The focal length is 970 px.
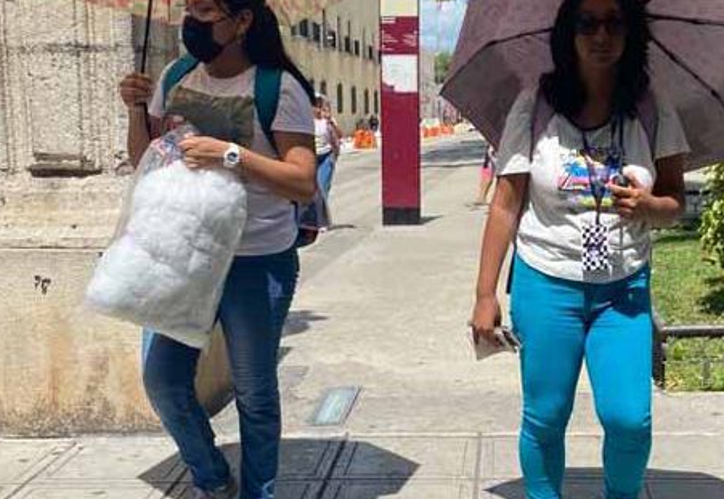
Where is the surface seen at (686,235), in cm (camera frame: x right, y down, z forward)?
(381, -17, 1124)

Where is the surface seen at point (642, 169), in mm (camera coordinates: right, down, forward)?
(874, -249, 2976)

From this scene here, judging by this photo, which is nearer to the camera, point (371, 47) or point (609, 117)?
point (609, 117)

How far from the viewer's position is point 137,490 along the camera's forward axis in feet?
13.1

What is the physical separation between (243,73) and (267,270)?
2.19ft

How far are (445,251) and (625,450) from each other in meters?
7.62

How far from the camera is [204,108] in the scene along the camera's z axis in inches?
126

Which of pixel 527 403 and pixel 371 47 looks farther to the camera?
pixel 371 47

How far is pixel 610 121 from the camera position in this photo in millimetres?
3007

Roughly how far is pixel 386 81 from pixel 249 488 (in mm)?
9924

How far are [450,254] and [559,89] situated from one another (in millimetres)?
7459

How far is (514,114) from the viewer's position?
3092 millimetres

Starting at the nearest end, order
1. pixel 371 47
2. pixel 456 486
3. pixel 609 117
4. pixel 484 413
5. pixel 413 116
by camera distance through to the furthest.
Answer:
pixel 609 117 → pixel 456 486 → pixel 484 413 → pixel 413 116 → pixel 371 47

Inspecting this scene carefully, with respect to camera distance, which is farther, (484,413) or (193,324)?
(484,413)

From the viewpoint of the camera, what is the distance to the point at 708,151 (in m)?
3.38

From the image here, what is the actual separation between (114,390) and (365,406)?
50.2 inches

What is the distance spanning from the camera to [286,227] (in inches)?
131

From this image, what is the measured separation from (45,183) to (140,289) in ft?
5.58

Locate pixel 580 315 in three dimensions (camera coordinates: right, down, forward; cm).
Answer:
(69, 21, 305)

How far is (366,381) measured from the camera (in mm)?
5592

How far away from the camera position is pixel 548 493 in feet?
10.5

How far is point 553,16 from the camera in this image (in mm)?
3145

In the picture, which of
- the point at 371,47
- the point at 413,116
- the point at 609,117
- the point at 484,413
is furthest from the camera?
the point at 371,47
